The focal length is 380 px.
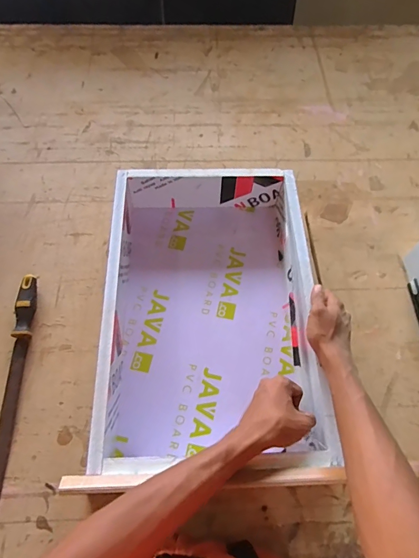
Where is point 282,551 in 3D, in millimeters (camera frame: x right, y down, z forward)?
(103, 387, 539)

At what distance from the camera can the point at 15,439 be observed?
22.79 inches

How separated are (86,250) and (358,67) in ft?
2.824

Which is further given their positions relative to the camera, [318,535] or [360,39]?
[360,39]

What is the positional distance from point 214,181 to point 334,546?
24.19 inches

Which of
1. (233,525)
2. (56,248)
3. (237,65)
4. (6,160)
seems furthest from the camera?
(237,65)

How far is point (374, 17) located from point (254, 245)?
5.038ft

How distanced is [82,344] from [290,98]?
0.771m

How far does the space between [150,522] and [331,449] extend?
25.1 centimetres

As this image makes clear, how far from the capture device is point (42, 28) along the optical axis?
40.75 inches

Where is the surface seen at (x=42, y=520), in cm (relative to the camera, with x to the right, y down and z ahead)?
(-24.0, 34.8, 53.9)

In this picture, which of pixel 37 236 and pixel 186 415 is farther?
pixel 37 236

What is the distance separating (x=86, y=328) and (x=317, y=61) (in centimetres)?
91.1

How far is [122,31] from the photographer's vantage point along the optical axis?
1.034 m

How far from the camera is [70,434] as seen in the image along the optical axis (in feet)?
1.931

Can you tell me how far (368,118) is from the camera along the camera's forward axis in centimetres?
92.9

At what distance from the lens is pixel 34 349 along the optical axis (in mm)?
637

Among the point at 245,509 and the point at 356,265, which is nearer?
the point at 245,509

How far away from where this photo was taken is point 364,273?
73.9cm

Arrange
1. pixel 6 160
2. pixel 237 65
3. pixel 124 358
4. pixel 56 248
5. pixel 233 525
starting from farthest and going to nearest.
pixel 237 65 → pixel 6 160 → pixel 56 248 → pixel 124 358 → pixel 233 525

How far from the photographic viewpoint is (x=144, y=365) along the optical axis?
615 mm

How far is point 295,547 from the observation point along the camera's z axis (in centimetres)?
54.1

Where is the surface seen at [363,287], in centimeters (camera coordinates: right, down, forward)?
(29.6, 1.7, 72.6)
